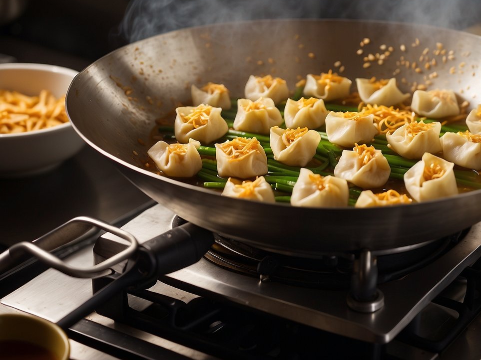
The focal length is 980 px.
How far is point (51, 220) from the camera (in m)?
0.89
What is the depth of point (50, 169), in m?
0.98
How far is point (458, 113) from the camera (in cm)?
93.5
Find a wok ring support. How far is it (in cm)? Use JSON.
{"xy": [365, 285], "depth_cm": 66.2}
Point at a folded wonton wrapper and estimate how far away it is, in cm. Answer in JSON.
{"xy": [319, 191], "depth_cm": 75.0}
